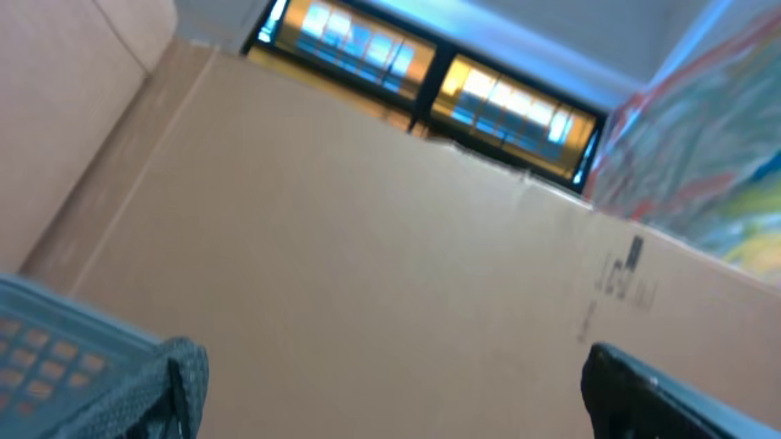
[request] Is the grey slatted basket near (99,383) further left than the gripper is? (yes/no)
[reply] yes
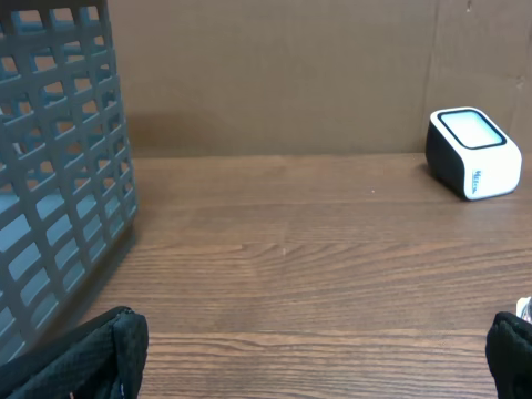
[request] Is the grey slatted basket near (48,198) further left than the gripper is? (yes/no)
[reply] yes
